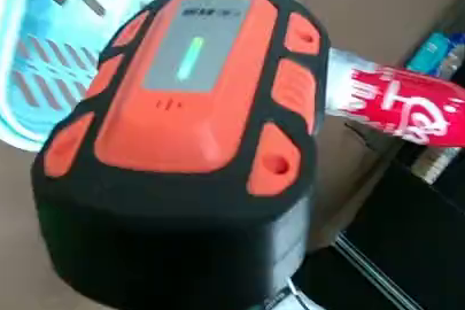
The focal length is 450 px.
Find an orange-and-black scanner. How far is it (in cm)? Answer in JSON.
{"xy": [173, 180], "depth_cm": 9.5}
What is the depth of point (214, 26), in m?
0.128
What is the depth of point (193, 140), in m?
0.099
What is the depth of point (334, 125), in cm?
99.7
